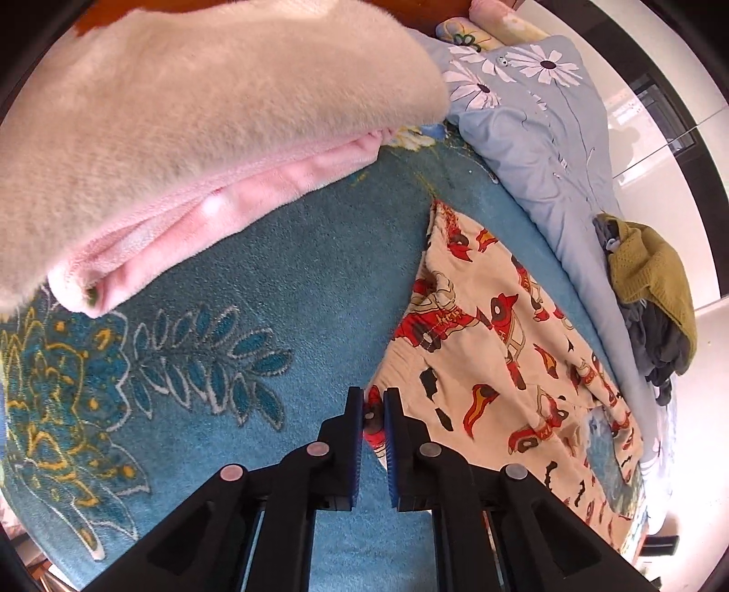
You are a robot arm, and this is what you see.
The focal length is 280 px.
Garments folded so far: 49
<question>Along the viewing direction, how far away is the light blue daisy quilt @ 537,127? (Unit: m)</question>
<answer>Approximately 0.340 meters.</answer>
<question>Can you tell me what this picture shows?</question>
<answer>A black two-fingered gripper reaches over a teal floral blanket where a cream printed garment lies near folded fluffy blankets and a light blue daisy-patterned quilt.</answer>
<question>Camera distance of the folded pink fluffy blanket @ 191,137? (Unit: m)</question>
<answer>It's 0.068 meters away.</answer>
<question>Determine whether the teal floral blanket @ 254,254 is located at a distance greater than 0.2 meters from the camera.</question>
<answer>No</answer>
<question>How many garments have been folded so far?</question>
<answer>49 garments</answer>
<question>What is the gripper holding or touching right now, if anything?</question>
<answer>The edge of the cream printed garment</answer>
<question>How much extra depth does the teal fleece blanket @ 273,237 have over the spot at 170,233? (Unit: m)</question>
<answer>The teal fleece blanket @ 273,237 is farther by 0.050 meters.</answer>
